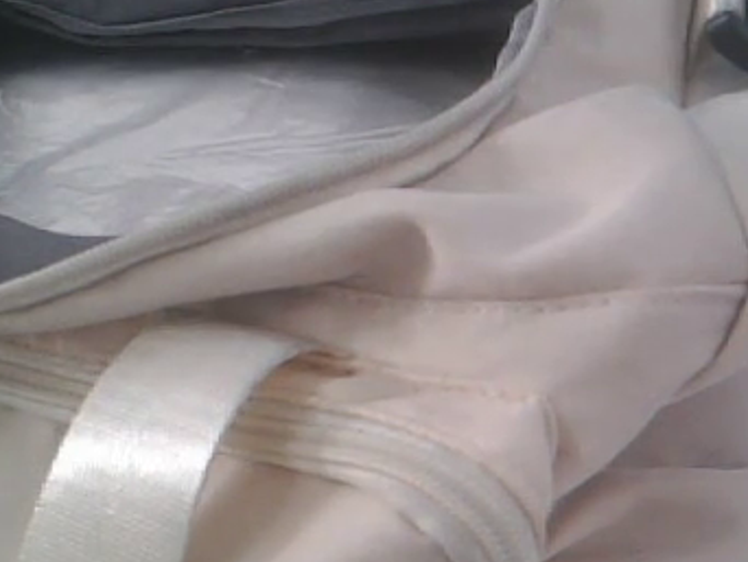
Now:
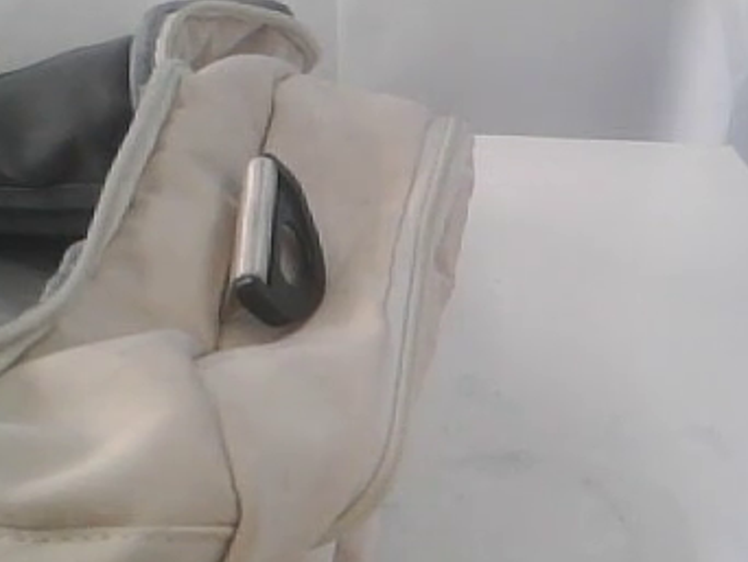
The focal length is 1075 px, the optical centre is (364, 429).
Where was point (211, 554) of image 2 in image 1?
[720, 317]
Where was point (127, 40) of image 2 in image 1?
out of view
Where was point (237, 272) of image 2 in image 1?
[708, 12]
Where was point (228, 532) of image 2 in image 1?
[740, 291]
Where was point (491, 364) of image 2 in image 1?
out of view
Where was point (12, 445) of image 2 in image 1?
[496, 213]
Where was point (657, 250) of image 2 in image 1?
out of view
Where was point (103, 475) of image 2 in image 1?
[598, 236]
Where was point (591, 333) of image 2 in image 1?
out of view
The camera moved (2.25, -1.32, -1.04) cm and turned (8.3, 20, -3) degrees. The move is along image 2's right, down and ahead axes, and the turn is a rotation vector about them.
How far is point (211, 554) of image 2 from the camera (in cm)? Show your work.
Same point in image 1: (720, 317)
Lens distortion: small
Without the rotation = (720, 317) rotated by (-8.3, -20, 3) degrees = (333, 485)
Parallax in x = 333 - 211 = 122 px
Pixels from centre = 333 - 364 = -31 px
Depth = (focal length × move right - pixels from centre × move ahead) / parallax = (1075 × 2.25 - (-31) × (-1.04)) / 122 = (2418.75 - 32.24) / 122 = 2386.51 / 122 = 19.6 cm
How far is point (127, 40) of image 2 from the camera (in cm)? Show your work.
Same point in image 1: out of view, so can't triangulate
Depth ≈ 35.3 cm
